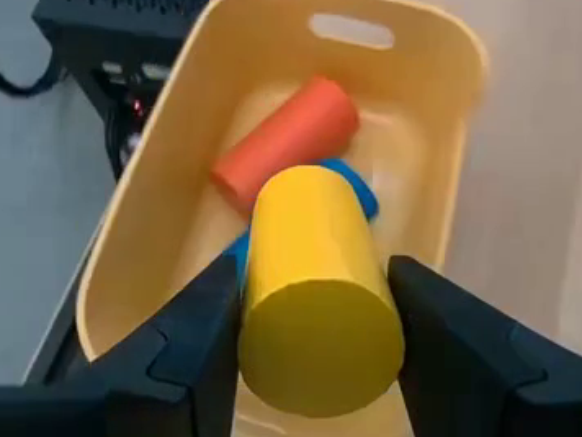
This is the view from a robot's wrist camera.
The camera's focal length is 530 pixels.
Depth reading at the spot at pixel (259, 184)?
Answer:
about 19.5 cm
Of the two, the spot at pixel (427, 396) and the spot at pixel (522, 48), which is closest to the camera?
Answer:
the spot at pixel (427, 396)
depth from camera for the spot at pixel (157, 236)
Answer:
about 18.4 cm
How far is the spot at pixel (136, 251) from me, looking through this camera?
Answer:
about 17.2 cm
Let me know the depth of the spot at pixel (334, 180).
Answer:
about 12.3 cm
